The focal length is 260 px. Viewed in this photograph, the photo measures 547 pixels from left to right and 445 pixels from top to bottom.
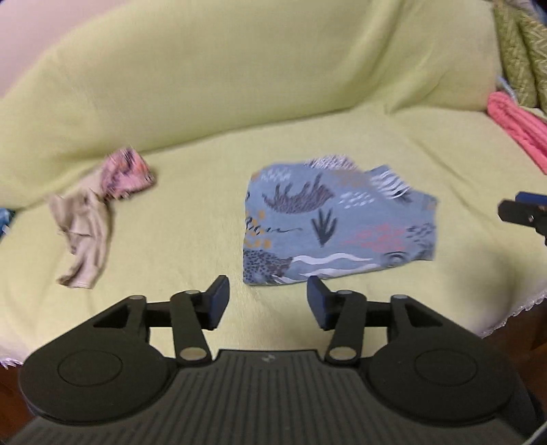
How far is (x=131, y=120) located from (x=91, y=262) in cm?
43.0

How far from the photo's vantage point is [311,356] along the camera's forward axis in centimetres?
6.1

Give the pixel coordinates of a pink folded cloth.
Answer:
[516,130]

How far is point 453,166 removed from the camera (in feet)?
1.504

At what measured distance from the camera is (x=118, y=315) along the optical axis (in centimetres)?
7.6

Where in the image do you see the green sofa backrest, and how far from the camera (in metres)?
(239,79), 0.563 metres

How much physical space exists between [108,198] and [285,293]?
0.476 meters

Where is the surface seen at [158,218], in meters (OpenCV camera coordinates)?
(-0.219, -0.009, 0.470)

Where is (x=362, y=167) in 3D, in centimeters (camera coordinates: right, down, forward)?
(18.9, -11.3, 48.8)

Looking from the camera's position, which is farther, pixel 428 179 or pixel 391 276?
pixel 428 179

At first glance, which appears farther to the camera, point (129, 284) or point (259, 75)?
point (259, 75)

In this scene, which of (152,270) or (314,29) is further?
(314,29)

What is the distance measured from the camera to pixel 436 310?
27.7 centimetres

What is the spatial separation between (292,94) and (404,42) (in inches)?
14.53

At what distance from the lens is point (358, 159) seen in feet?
1.669

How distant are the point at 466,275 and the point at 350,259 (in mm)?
194

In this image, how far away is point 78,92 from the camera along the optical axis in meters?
0.513

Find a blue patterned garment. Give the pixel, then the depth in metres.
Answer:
(338, 223), 0.369 metres

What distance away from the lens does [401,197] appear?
1.303 ft

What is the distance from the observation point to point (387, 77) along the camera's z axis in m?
0.594
